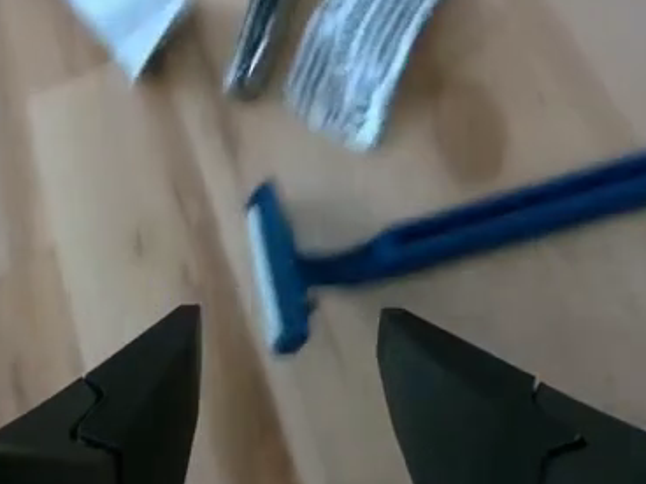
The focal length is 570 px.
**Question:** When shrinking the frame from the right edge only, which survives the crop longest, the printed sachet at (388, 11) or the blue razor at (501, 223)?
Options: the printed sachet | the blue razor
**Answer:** the printed sachet

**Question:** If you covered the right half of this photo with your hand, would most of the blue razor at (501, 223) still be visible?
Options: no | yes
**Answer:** no

